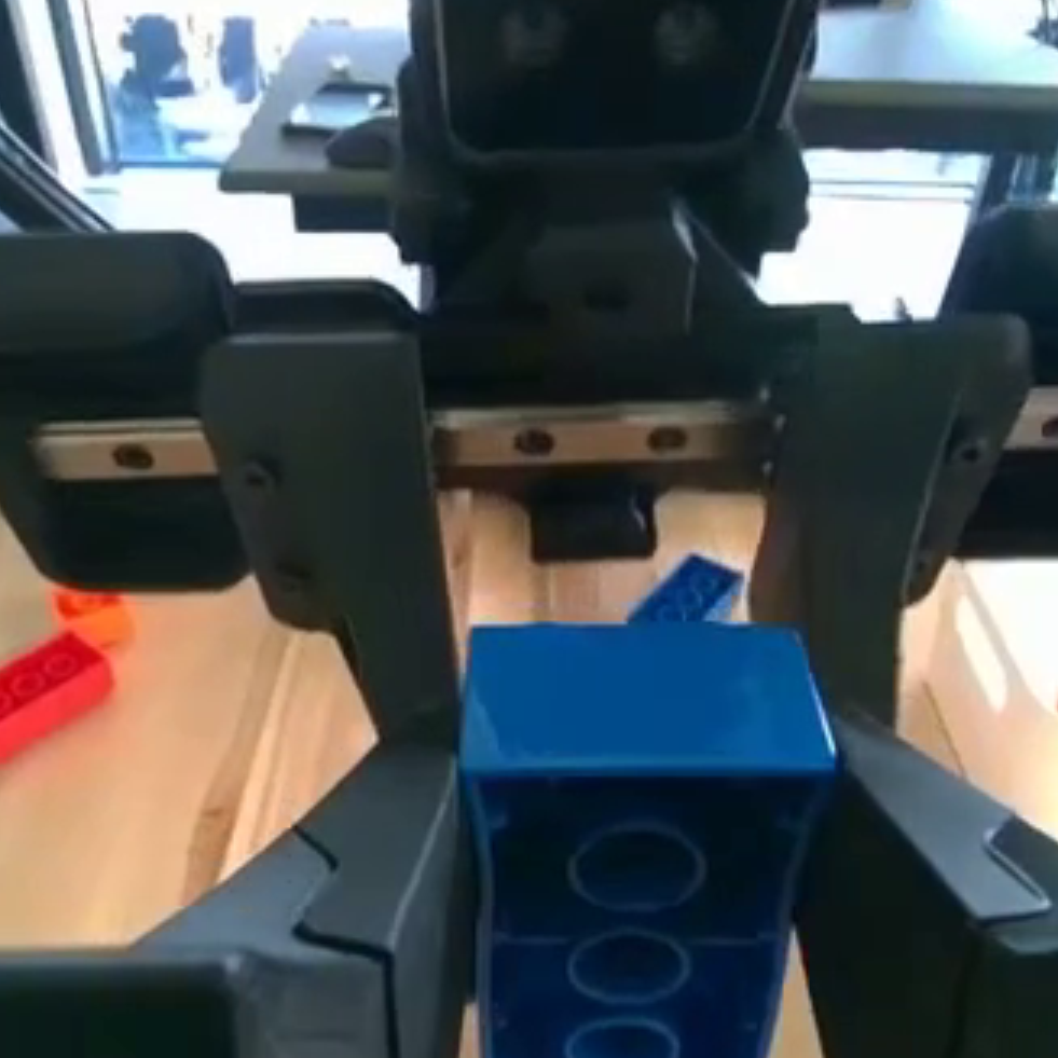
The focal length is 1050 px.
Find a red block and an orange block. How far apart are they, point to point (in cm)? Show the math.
Red block: pixel (56, 681), depth ≈ 46.1 cm
Orange block: pixel (105, 622), depth ≈ 49.6 cm
Offset in the image plane ≈ 2.5 cm
Depth offset = 49.6 - 46.1 = 3.5 cm
Total distance = sqrt(offset in the image plane^2 + depth offset^2) = sqrt(2.5^2 + 3.5^2) = 4.3 cm
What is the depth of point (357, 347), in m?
0.130
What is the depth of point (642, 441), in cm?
14.4
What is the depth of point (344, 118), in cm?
98.8
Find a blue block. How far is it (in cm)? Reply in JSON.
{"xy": [645, 732], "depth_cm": 8.9}
